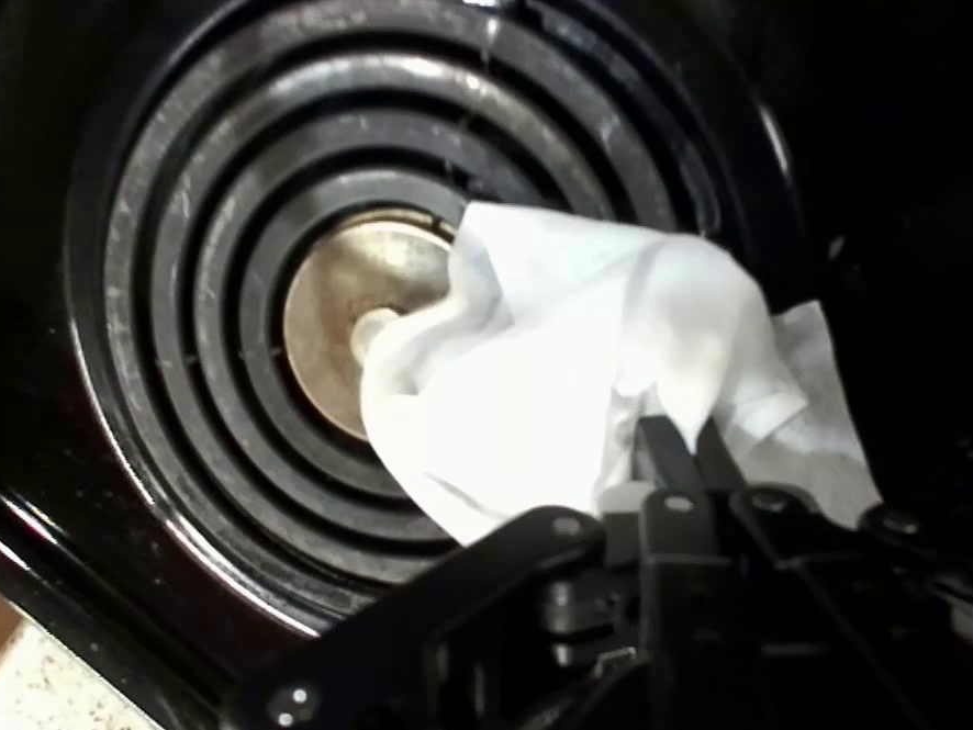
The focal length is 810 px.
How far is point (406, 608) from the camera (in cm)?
10.1
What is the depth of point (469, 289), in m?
0.171
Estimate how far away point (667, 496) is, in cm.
13.1
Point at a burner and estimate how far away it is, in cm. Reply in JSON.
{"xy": [344, 116], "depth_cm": 17.5}
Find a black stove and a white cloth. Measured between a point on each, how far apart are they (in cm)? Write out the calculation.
Black stove: pixel (950, 160), depth ≈ 16.6 cm
White cloth: pixel (599, 327), depth ≈ 15.9 cm
Gap across the image ≈ 8.1 cm
Depth gap = 16.6 - 15.9 = 0.7 cm
Straight-line distance = √(gap across the image² + depth gap²) = √(8.1² + 0.7²) = 8.1 cm
